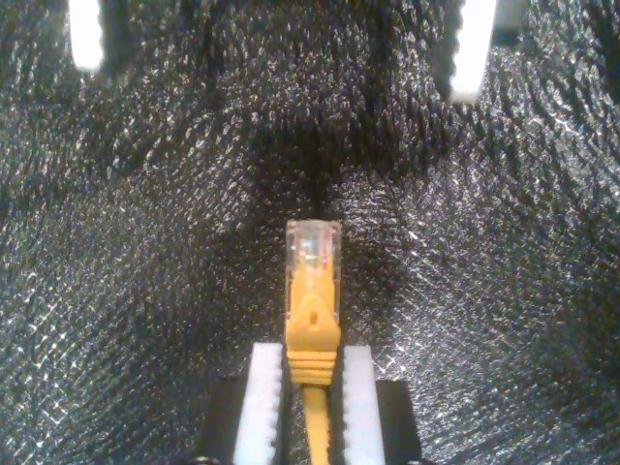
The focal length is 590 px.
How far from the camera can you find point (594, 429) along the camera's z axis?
1.251ft

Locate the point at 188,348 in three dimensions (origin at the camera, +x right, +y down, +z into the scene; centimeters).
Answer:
(-8.5, 7.8, 39.2)

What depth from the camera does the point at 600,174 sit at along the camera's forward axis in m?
0.390

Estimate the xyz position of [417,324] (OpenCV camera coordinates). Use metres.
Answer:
(0.066, 0.062, 0.390)

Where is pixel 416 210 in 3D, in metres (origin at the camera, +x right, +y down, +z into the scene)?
(0.066, -0.013, 0.393)

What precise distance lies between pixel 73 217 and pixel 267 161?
0.137 meters

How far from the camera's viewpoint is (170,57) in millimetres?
400

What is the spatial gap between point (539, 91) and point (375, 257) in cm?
15.3

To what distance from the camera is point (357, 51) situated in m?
0.396

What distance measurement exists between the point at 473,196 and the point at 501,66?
0.087 m

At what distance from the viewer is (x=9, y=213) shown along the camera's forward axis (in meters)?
0.403

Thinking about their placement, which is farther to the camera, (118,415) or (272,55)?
(272,55)

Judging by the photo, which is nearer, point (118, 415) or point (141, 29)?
point (118, 415)

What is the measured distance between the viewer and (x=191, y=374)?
0.391m

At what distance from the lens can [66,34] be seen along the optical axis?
1.321 feet

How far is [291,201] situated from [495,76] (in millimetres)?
158

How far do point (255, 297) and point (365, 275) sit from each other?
7.5cm

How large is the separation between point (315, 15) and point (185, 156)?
129mm

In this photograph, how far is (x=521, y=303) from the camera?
38.9 cm

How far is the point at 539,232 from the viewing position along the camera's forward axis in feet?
1.282
